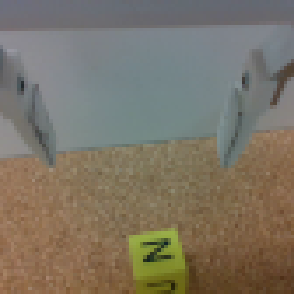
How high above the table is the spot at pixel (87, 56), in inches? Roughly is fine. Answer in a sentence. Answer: Its height is 4 inches.
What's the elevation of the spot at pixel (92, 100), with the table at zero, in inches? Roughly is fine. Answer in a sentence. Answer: Its height is 2 inches.
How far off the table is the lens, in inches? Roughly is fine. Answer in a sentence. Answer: It's 10 inches up.
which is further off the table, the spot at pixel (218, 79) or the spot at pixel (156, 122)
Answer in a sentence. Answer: It's the spot at pixel (218, 79).
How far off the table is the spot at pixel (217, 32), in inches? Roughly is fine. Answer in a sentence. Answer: Its height is 4 inches.
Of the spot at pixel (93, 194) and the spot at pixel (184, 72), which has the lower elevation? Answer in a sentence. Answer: It's the spot at pixel (93, 194).
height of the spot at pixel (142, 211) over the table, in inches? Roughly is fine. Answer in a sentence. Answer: Its height is 0 inches.
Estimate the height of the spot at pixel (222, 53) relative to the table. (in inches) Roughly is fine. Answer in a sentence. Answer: Its height is 4 inches.
